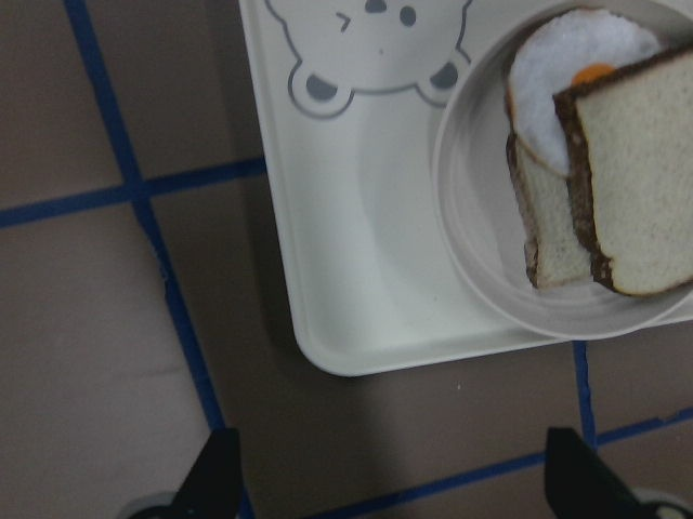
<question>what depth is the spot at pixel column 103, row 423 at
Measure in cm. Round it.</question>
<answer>30 centimetres</answer>
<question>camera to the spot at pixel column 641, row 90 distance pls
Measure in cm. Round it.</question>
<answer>25 centimetres</answer>
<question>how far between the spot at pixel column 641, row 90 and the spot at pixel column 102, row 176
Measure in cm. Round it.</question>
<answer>28 centimetres</answer>
